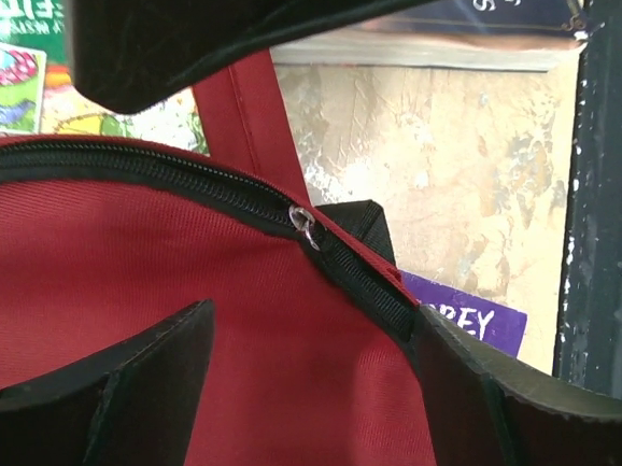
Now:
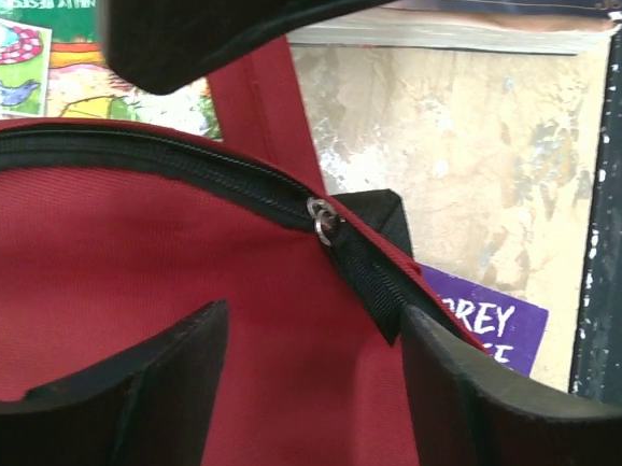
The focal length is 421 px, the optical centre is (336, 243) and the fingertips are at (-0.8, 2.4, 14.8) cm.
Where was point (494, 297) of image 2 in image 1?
[474, 302]
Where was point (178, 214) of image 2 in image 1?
[165, 223]
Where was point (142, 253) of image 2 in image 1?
[132, 262]
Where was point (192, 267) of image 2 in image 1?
[180, 275]
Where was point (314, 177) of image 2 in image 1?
[299, 188]
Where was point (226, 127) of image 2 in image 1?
[212, 142]
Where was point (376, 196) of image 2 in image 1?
[358, 206]
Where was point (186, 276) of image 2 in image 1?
[174, 284]
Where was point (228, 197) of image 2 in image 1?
[214, 206]
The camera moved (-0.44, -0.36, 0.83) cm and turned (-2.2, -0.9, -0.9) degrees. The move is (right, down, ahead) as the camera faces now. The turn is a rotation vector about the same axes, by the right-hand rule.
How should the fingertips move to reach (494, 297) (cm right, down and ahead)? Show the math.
In image 1: (474, 302)
Lens distortion: small
Corrected for the turn = (474, 302) rotated by (2.2, 0.9, 0.9) degrees = (480, 288)
Shift in x = 480 − 494 = -14 px
Pixels from centre = 480 − 336 = 144 px
Depth = (focal length × move right − pixels from centre × move ahead) / shift = (421 × (-0.44) − 144 × 0.83) / (-14) = (-185.24 − 119.52) / (-14) = -304.76 / (-14) = 21.8 cm
Right of the camera = (x − centre x) × depth / focal length = (494 − 336) × 21.8 / 421 = 8.2 cm
Down from the camera = (y − centre y) × depth / focal length = (297 − 243) × 21.8 / 421 = 2.8 cm
Offset = (right, down, depth) − fingertips = (8.2, 2.8, 21.8) − (-0.8, 2.4, 14.8) = (9.0, 0.4, 7.0) cm
Is that point where the fingertips would close? no
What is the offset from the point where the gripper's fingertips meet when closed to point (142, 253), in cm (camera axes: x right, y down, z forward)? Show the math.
In image 1: (132, 262)
Lens distortion: small
Corrected for the turn = (132, 262) rotated by (2.2, 0.9, 0.9) degrees = (140, 243)
Shift in y = 243 − 253 = -10 px
Pixels from centre = 243 − 243 = 0 px
Depth = (focal length × move down − pixels from centre × move ahead) / shift = (421 × (-0.36) − 0 × 0.83) / (-10) = (-151.56 − 0) / (-10) = -151.56 / (-10) = 15.2 cm
Right of the camera = (x − centre x) × depth / focal length = (142 − 336) × 15.2 / 421 = -7.0 cm
Down from the camera = (y − centre y) × depth / focal length = (253 − 243) × 15.2 / 421 = 0.4 cm
Offset = (right, down, depth) − fingertips = (-7.0, 0.4, 15.2) − (-0.8, 2.4, 14.8) = (-6.2, -2.0, 0.4) cm
Is that point where the fingertips would close? no
